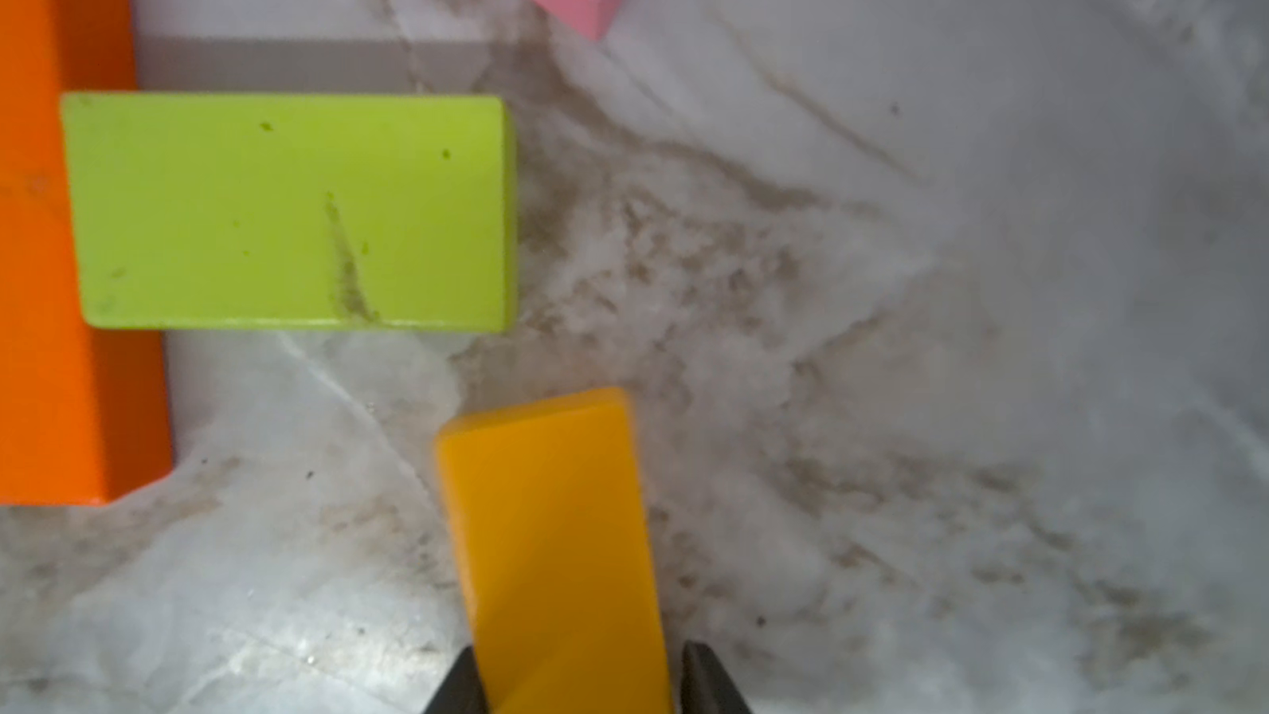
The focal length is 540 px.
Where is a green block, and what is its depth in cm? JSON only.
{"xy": [290, 211], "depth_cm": 7.5}
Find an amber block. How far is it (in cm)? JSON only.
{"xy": [553, 539], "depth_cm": 7.9}
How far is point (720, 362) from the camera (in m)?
0.091
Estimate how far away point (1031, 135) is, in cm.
8.7
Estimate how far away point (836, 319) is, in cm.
9.1
